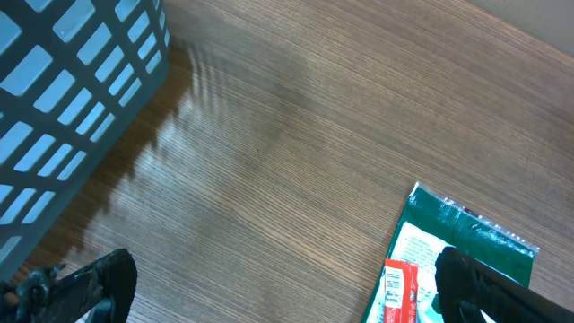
**Could a small rightward step, from the camera's view, help line the gripper up with the green package?
A) no B) yes**
B

**If the gripper is at the image centre, which way, right or left, must it move in the image to get away from the green package?
A) right B) left**
B

**If the photo were flipped upside down, which of the green package or the red packet at (401, 285) would end up nearer the top edge?
A) the green package B) the red packet**
B

